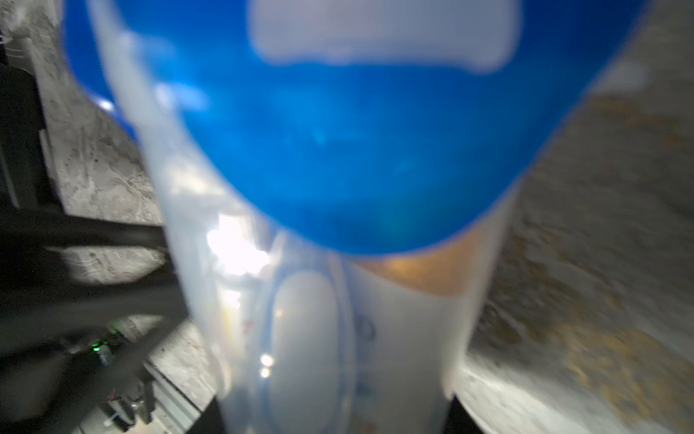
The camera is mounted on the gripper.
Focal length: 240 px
The z-distance from the camera to the spot at <525, 286> is 8.8 centimetres.
The z-distance from the camera to the spot at <544, 366> is 9.0 centimetres.
The z-distance from the camera to the spot at <59, 165> is 31.4 centimetres.
The z-distance from the camera to the spot at <606, 226> is 7.5 centimetres.
The z-distance from the camera to the spot at <75, 143> is 27.4 centimetres.
The z-distance from the camera to the spot at <182, 374> is 24.6 centimetres.
In the real scene, the spot at <59, 165> and the spot at <525, 286> are separated by 49.1 centimetres, point to point.
From the lens, the spot at <582, 394> is about 8.6 centimetres away.
